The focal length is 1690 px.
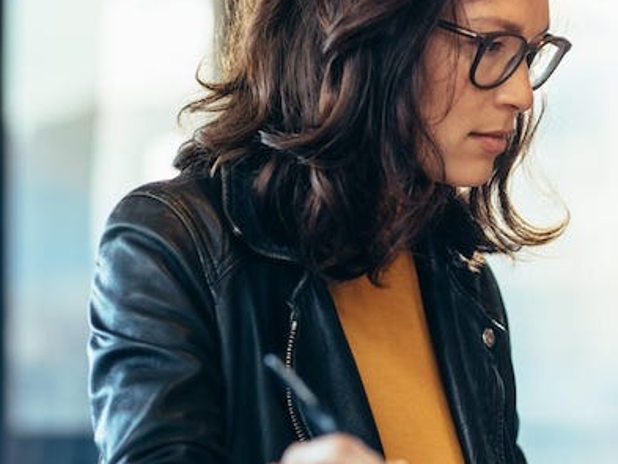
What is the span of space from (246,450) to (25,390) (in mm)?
2836

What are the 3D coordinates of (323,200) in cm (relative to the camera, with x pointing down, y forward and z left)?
(-3, 152, -1)

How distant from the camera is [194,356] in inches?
51.8

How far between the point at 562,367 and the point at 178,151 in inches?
75.9

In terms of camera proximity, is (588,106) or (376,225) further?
(588,106)

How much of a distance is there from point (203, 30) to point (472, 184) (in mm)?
2335

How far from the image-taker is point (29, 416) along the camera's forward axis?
13.7 ft

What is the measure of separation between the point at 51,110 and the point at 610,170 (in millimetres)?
1477

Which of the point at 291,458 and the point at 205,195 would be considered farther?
the point at 205,195

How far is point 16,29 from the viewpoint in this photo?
13.8 feet

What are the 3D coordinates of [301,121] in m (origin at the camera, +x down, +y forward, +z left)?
(-0.10, 1.59, 0.01)

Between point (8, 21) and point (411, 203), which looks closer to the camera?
point (411, 203)

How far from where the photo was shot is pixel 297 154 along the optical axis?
1539 millimetres

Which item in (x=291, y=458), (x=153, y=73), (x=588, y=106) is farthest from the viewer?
(x=153, y=73)

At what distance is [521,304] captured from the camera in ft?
11.3

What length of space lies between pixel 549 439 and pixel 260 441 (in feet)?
6.86

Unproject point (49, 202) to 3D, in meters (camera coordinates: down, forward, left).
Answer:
(-0.07, 4.16, 0.63)

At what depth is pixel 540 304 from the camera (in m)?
3.41

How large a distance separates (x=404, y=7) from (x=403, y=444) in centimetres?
40

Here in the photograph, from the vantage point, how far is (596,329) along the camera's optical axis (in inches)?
132

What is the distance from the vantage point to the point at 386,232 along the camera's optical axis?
1564 millimetres

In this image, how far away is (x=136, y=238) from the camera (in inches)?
54.5

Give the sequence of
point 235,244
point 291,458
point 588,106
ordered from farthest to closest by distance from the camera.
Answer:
point 588,106, point 235,244, point 291,458
